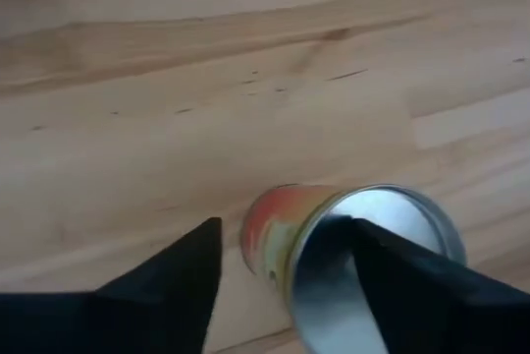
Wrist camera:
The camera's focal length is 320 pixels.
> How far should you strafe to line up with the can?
Right 2 mm.
